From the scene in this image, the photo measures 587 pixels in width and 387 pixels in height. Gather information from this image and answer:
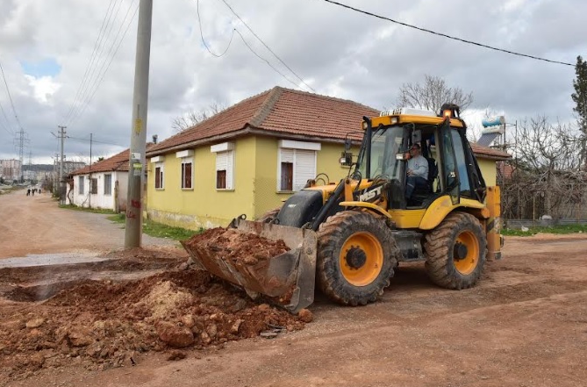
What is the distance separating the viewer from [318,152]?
14734 mm

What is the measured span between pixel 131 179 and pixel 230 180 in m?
3.64

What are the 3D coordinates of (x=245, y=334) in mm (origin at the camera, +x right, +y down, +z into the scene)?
(-519, 1523, 5097)

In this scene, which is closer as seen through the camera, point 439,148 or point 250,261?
point 250,261

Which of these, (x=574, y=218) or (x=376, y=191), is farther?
(x=574, y=218)

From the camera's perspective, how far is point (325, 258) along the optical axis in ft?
19.3

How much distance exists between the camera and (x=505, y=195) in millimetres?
20914

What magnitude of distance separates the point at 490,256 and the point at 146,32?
9284mm

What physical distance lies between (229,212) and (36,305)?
340 inches

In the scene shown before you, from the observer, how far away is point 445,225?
7.24 meters

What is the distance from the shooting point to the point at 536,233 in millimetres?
17740

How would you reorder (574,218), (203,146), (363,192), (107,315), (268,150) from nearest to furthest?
(107,315)
(363,192)
(268,150)
(203,146)
(574,218)

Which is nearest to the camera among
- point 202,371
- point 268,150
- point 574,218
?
point 202,371

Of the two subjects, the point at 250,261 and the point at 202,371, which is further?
the point at 250,261

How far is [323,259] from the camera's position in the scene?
589 centimetres

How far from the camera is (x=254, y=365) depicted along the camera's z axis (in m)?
4.33

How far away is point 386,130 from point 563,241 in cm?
1149

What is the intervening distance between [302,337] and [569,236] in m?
15.8

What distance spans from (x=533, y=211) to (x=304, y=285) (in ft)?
58.7

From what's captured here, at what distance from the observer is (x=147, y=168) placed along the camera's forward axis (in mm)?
23059

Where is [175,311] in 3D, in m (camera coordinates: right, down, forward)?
(-1.30, 1.30, 5.24)

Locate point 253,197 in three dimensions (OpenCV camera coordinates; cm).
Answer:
(-114, 13, 1337)

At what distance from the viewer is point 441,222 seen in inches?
289
